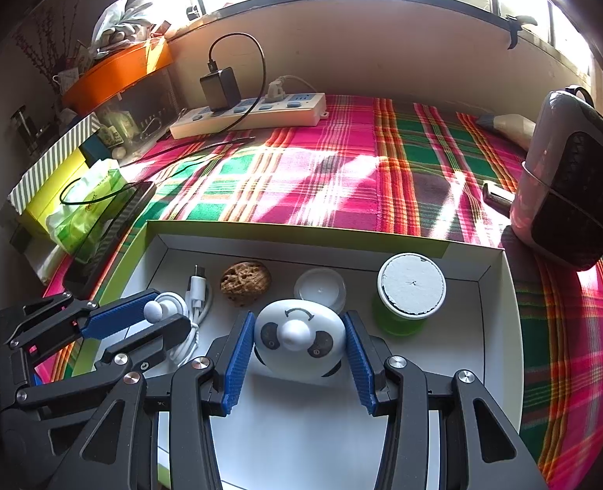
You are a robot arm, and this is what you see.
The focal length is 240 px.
measured depth of the surface at <474, 224>	15.6 cm
nearest pick (the surface at <292, 241>, the surface at <433, 295>)	The surface at <433, 295>
the surface at <291, 98> ↔ the surface at <457, 294> distance	31.4 cm
lens-to-surface at <249, 292> distance	12.3 cm
the surface at <457, 294> distance from viewpoint	12.3 cm
closer to viewer the surface at <167, 89> vs the surface at <291, 98>	The surface at <291, 98>
